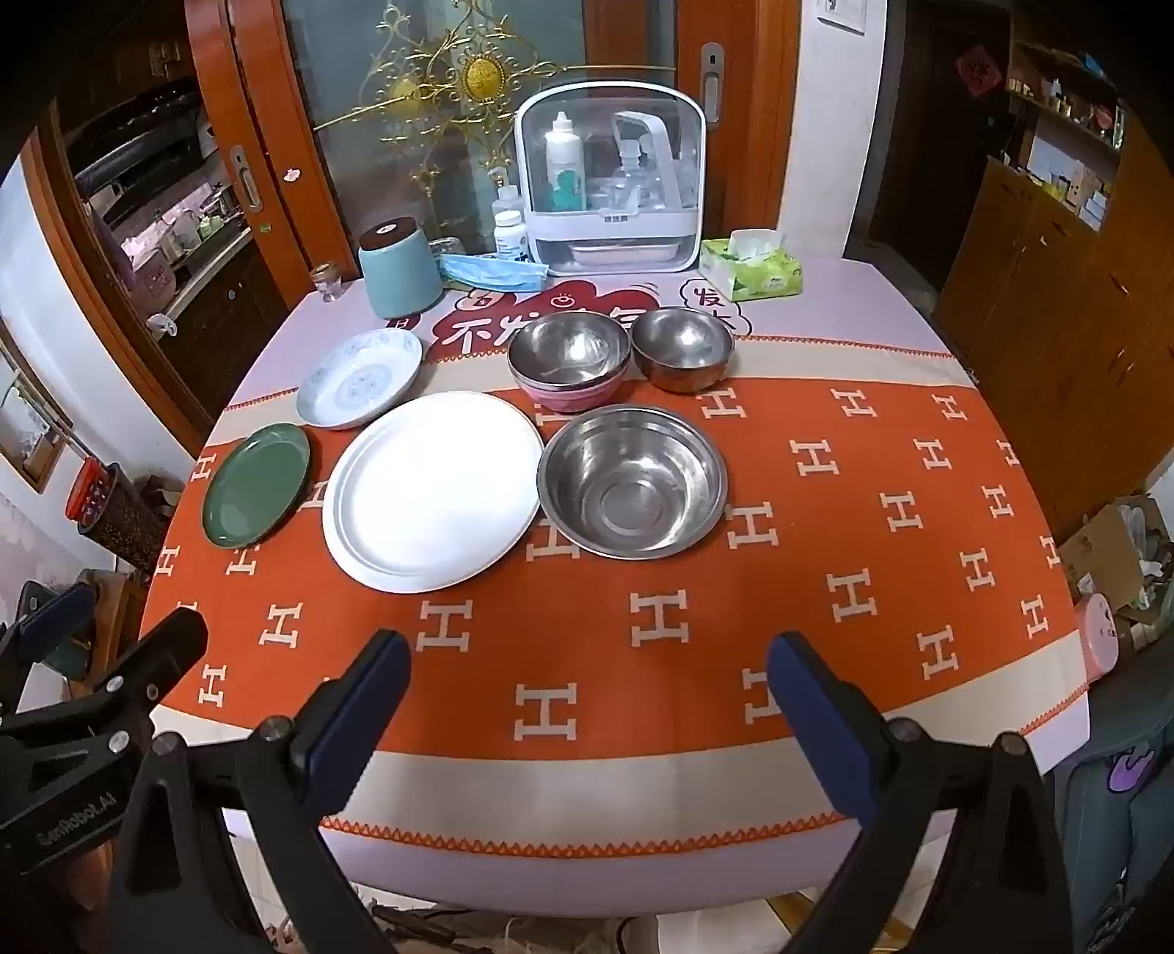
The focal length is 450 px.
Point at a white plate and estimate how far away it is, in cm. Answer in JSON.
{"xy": [434, 492], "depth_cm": 40.6}
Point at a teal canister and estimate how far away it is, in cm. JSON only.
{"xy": [397, 263], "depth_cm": 50.7}
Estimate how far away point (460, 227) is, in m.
0.68
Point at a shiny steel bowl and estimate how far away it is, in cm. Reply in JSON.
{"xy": [629, 481], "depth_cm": 40.1}
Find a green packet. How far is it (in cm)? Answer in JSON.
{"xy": [772, 276], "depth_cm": 52.7}
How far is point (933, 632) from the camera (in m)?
0.30
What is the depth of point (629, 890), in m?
0.22
